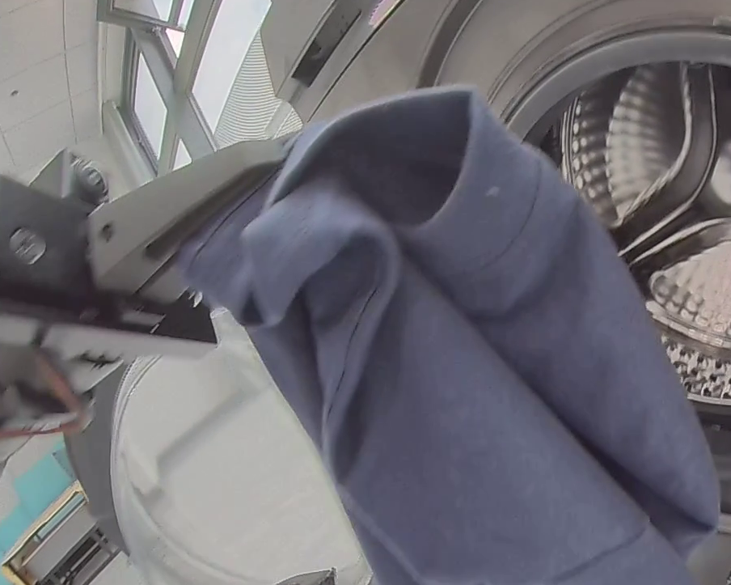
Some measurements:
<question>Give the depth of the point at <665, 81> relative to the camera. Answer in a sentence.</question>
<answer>Measured from the camera, the point at <665, 81> is 0.381 meters away.</answer>
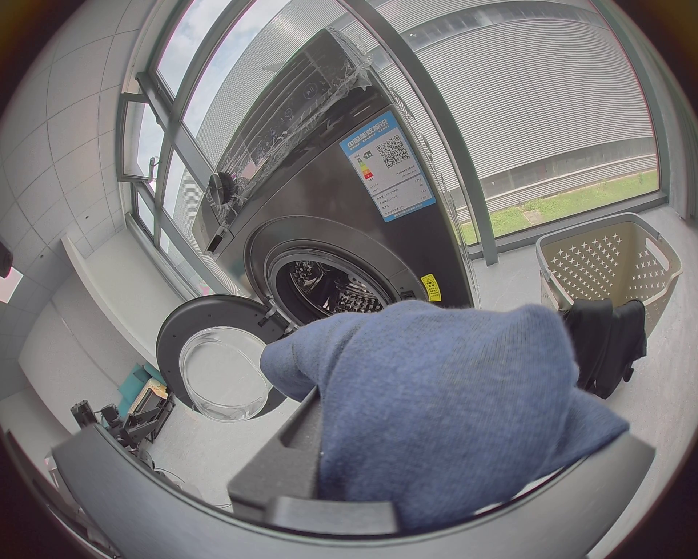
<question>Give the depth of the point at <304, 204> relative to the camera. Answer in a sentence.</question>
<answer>Measured from the camera, the point at <304, 204> is 0.257 meters away.</answer>
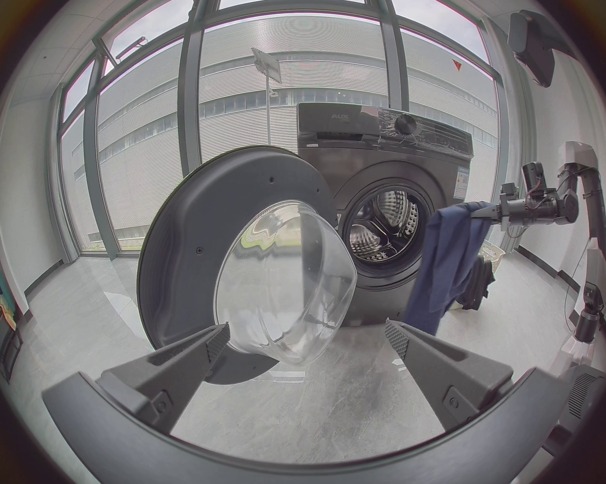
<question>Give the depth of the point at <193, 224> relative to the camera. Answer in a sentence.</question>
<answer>Measured from the camera, the point at <193, 224> is 0.144 meters away.</answer>
